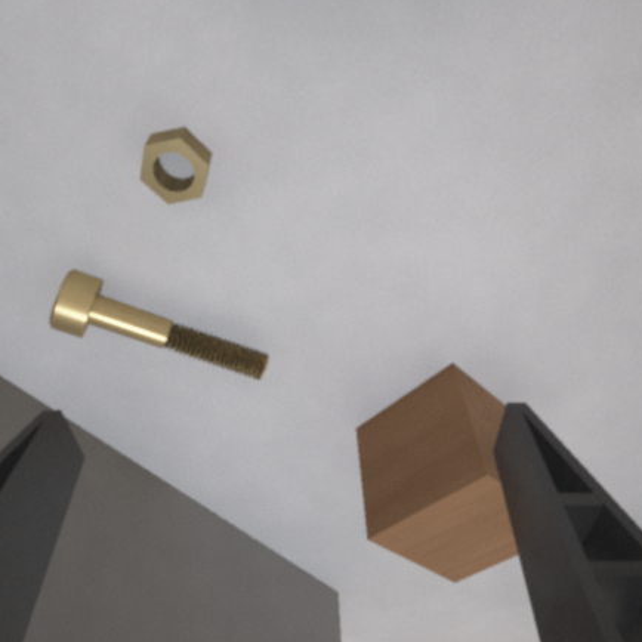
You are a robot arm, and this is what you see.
Measure how far the box at 133,602 and the bolt at 145,326 are from each other. (in m)
0.084 metres
Camera distance of the block at 437,477 in m?
0.138 metres
What is the distance between the camera and the bolt at 145,326 in m?
0.133 metres
